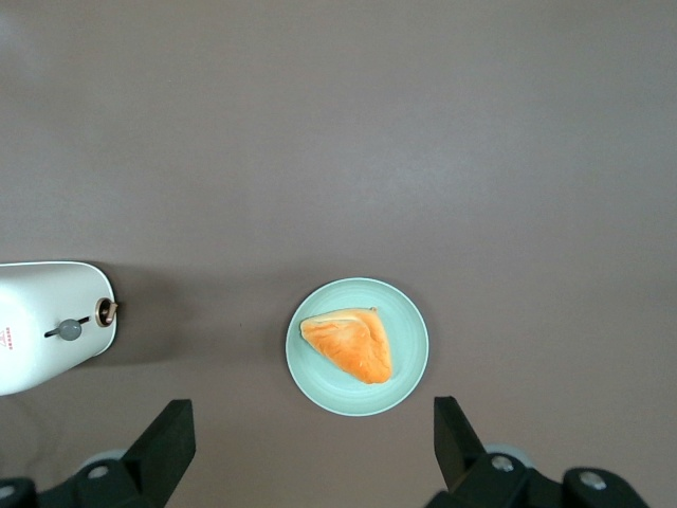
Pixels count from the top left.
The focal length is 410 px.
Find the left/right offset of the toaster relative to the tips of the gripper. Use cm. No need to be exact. left by 31 cm
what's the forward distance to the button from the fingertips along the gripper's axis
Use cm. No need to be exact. approximately 29 cm
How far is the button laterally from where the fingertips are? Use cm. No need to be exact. left by 30 cm
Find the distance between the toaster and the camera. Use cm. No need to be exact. approximately 44 cm
